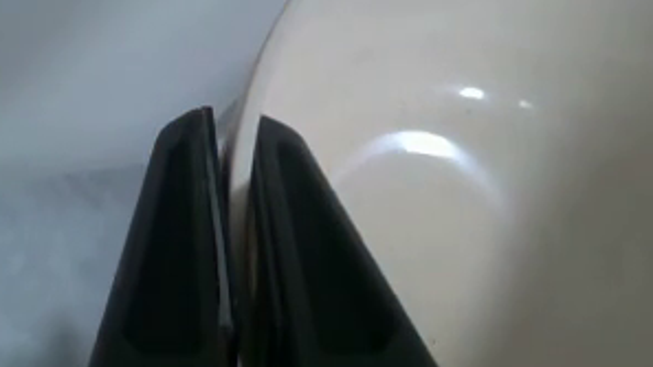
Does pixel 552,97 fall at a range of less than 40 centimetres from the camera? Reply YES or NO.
YES
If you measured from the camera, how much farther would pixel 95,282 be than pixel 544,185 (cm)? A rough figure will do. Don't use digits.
fifty-three centimetres
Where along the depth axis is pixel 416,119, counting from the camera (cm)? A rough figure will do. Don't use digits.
eighteen centimetres
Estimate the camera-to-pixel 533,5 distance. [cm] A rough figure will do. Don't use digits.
seventeen centimetres
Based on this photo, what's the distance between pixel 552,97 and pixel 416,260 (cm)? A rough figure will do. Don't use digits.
five centimetres
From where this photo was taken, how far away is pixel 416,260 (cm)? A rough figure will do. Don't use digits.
eighteen centimetres
